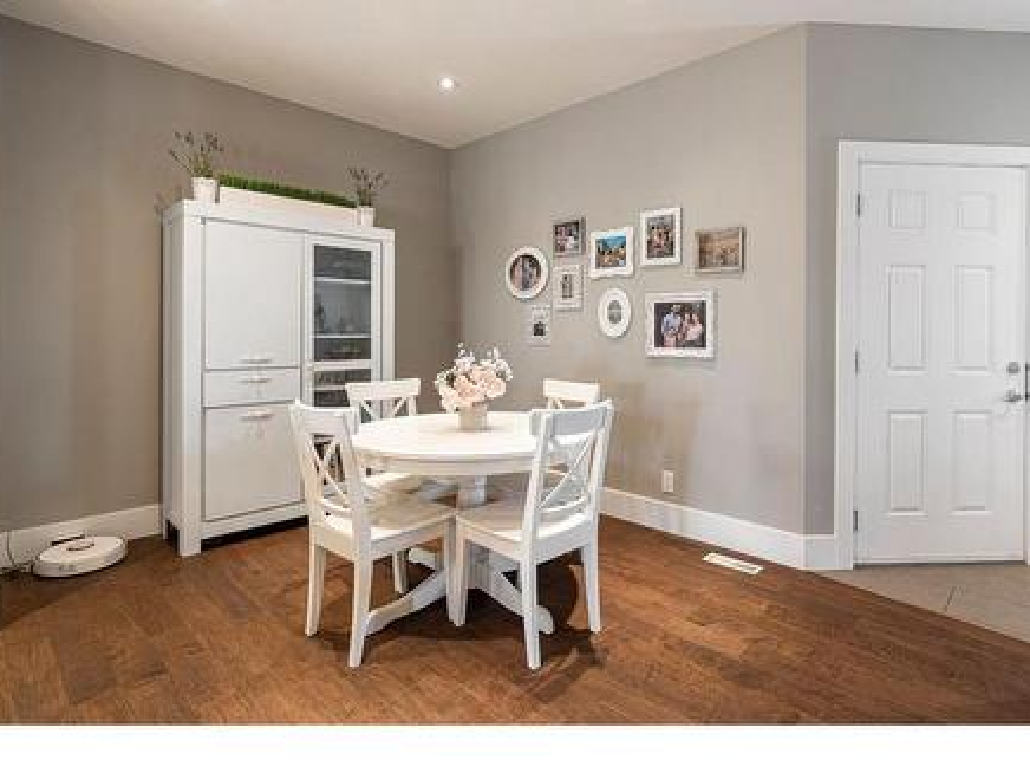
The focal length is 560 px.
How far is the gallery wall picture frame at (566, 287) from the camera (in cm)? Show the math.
Edges: (567, 263), (567, 311)
Real span ≈ 31.7 cm
Span in the image = 311 - 263 = 48 px
Depth = focal length × real span / span in the image = 560 × 31.7 / 48 = 369.8 cm
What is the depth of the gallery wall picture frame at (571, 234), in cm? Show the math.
Edges: (568, 219), (568, 256)
Real span ≈ 25.1 cm
Span in the image = 256 - 219 = 37 px
Depth = focal length × real span / span in the image = 560 × 25.1 / 37 = 379.9 cm
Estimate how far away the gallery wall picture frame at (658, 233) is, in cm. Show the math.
Edges: (660, 208), (660, 266)
Real span ≈ 33.5 cm
Span in the image = 266 - 208 = 58 px
Depth = focal length × real span / span in the image = 560 × 33.5 / 58 = 323.4 cm
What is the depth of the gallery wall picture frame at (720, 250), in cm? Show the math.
Edges: (695, 250), (745, 250)
Real span ≈ 26.4 cm
Span in the image = 745 - 695 = 50 px
Depth = focal length × real span / span in the image = 560 × 26.4 / 50 = 295.7 cm
